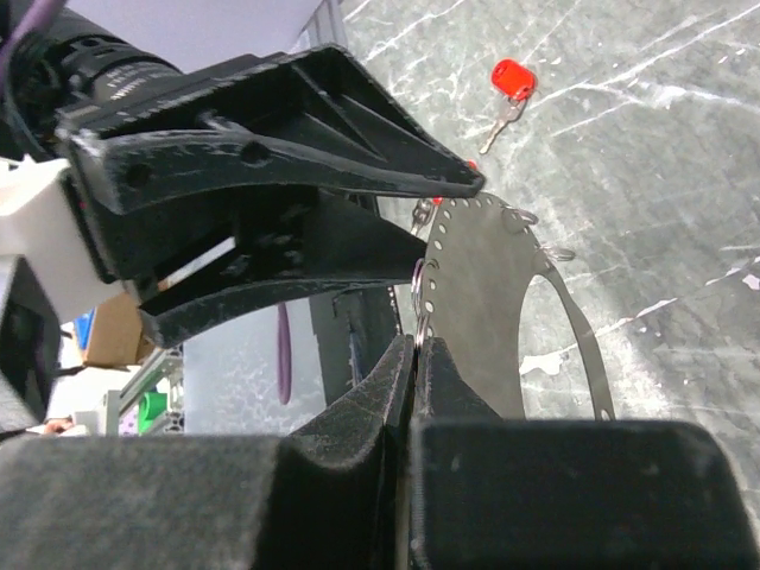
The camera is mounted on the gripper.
Input: how far is the hand from the thin metal key at <512, 109> at the finger tips
(Unit: mm) Leave out the unit.
Output: 289
Input: Is the red-tagged key at <512, 77> leftward or rightward of the gripper?
Output: right
Input: How far forward along the approach axis does the red-tagged key at <512, 77> sit relative to the gripper's fingertips? (Unit: mm) Leave out the unit.
Output: 289
